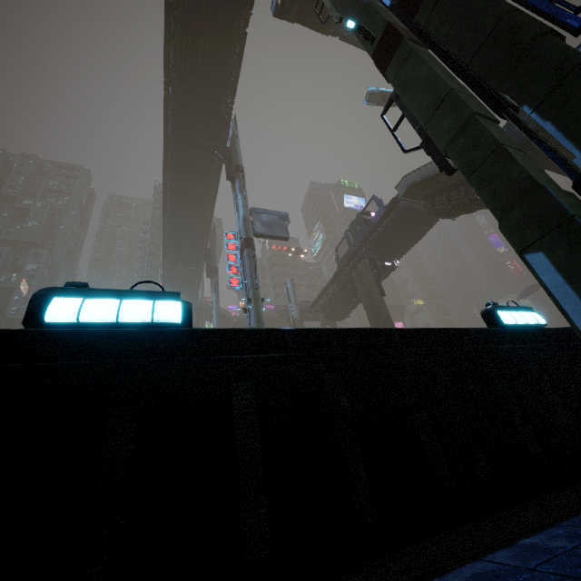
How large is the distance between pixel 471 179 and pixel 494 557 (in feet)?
18.1

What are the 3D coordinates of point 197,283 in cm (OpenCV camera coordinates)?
(-1552, -114, 4844)

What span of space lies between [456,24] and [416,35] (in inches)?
85.3

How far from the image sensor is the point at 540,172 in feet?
15.5

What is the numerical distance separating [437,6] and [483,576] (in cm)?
916

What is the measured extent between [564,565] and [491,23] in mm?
7389

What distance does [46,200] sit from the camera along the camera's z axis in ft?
217

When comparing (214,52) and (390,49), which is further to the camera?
(214,52)

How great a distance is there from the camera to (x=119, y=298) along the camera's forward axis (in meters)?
2.76

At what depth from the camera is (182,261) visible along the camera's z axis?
42.7 metres

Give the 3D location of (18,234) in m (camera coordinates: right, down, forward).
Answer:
(-54.26, -11.14, 57.97)

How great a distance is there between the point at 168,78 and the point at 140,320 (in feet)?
96.5

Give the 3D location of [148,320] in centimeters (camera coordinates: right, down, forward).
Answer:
(-132, 28, 269)

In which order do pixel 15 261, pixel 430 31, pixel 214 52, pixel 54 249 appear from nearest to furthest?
pixel 430 31
pixel 214 52
pixel 15 261
pixel 54 249

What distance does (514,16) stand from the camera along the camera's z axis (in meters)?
4.80

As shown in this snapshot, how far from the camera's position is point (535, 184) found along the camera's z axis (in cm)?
440

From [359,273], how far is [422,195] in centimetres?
798

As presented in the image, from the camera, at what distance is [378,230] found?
26.4 metres

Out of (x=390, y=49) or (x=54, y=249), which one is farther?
(x=54, y=249)

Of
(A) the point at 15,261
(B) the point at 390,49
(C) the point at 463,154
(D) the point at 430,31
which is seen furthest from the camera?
(A) the point at 15,261

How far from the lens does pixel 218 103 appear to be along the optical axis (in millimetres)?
25781

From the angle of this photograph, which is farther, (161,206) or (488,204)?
(161,206)

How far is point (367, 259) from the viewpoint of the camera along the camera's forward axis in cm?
2664
